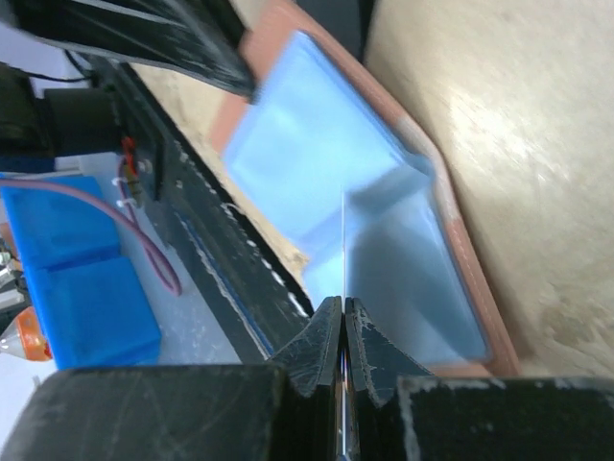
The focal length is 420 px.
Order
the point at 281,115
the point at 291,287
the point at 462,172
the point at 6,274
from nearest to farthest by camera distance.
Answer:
the point at 462,172, the point at 281,115, the point at 291,287, the point at 6,274

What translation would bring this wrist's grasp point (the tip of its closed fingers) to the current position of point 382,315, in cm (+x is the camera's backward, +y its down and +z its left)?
(-1.8, 0.6, -1.7)

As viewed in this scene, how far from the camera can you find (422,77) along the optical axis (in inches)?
5.65

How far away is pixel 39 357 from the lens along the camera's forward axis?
2.622 ft

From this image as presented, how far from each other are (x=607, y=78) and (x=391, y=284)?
0.316 feet

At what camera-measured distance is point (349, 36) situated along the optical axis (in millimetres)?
168

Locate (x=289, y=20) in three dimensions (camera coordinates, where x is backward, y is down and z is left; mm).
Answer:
(-144, -72, 6)

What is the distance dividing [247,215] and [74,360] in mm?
333

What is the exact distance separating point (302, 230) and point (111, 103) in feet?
1.014

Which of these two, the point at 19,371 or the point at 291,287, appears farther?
the point at 19,371

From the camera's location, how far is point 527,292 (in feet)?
0.423

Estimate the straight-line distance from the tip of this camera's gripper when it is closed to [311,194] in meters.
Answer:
0.057

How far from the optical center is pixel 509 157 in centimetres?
12.4

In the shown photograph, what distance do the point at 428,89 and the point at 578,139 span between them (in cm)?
5.4

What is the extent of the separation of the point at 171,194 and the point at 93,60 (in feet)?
0.656

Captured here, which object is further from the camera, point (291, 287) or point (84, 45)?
point (291, 287)

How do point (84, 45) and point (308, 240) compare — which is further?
point (308, 240)

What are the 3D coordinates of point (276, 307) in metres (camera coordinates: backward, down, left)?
(-0.273, 0.050, 0.019)

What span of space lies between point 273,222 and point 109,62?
1.083 ft

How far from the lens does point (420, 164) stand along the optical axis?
14.2 centimetres

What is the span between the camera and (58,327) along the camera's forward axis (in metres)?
0.504

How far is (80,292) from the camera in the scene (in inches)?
21.40

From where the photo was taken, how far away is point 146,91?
0.394m

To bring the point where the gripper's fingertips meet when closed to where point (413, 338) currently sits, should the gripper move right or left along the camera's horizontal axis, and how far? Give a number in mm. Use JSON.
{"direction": "right", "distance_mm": 27}

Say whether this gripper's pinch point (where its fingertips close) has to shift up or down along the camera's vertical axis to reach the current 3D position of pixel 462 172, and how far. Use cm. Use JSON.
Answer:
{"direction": "up", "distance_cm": 4.8}

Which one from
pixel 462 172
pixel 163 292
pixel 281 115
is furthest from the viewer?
pixel 163 292

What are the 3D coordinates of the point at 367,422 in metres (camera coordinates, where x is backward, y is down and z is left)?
(-0.044, 0.021, -0.007)
